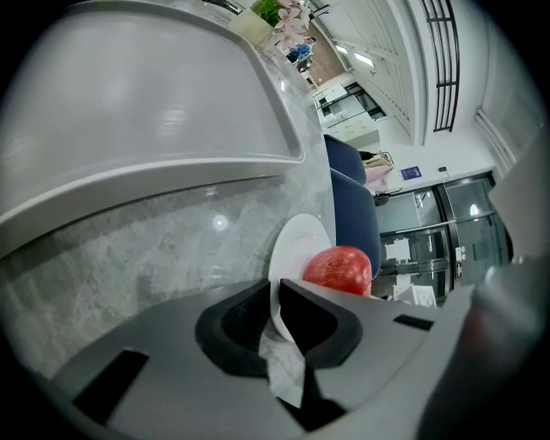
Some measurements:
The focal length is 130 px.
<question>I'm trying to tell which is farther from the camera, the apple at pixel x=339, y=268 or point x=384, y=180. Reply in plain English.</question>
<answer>Of the apple at pixel x=339, y=268 and point x=384, y=180, the one with the larger depth is point x=384, y=180.</answer>
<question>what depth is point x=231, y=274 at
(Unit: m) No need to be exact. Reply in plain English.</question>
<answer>The picture puts point x=231, y=274 at a depth of 0.09 metres.</answer>
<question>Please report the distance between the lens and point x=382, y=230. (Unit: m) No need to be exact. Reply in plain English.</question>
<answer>The distance between the lens and point x=382, y=230 is 2.54 metres.</answer>
